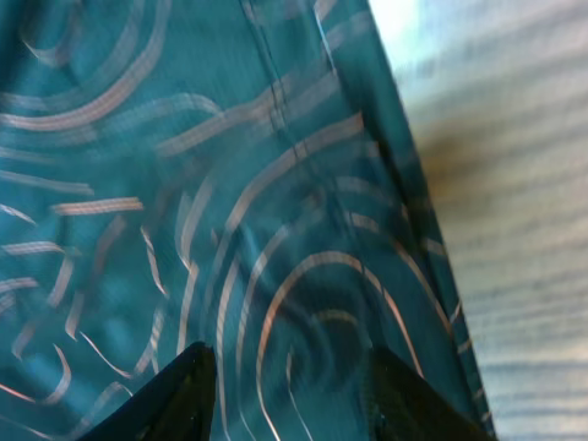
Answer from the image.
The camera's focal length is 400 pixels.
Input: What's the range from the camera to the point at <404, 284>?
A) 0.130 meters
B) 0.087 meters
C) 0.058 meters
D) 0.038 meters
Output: A)
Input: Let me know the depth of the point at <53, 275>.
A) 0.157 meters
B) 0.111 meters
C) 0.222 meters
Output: A)
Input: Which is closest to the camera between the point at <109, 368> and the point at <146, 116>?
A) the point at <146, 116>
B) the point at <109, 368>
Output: A)
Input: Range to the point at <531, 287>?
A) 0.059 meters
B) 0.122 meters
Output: B)
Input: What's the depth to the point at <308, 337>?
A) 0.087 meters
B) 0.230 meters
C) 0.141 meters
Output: C)
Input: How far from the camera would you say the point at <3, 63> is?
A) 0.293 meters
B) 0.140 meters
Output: B)
